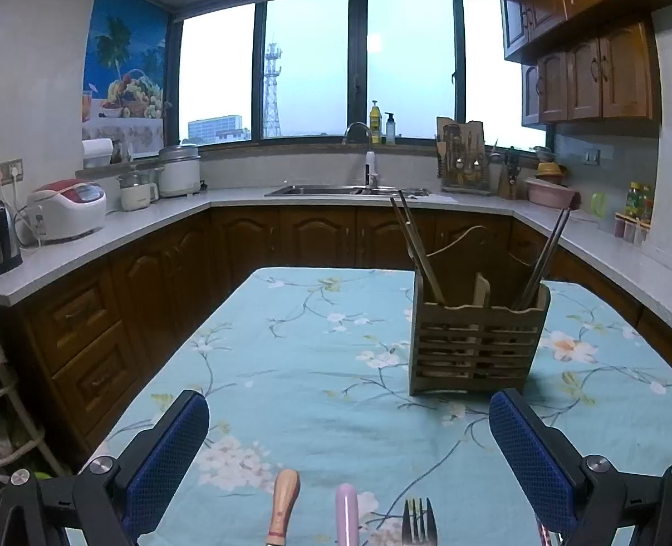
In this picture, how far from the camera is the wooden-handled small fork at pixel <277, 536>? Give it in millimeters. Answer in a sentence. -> From the viewpoint of this photo, the wooden-handled small fork at pixel <277, 536> is 223 millimeters away.
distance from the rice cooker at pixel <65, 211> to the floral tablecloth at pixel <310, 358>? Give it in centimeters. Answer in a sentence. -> Measured in 3D, the distance from the rice cooker at pixel <65, 211> to the floral tablecloth at pixel <310, 358> is 114.2 centimeters.
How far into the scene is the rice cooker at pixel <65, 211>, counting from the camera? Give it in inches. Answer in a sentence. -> Along the camera's viewing axis, the rice cooker at pixel <65, 211> is 39.2 inches out.
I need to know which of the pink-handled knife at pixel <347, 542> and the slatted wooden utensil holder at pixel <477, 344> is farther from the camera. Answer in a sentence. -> Depth comparison of the pink-handled knife at pixel <347, 542> and the slatted wooden utensil holder at pixel <477, 344>: the farther is the slatted wooden utensil holder.
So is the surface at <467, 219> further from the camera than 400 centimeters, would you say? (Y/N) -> N
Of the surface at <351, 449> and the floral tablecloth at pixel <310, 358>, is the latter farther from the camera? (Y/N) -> Y
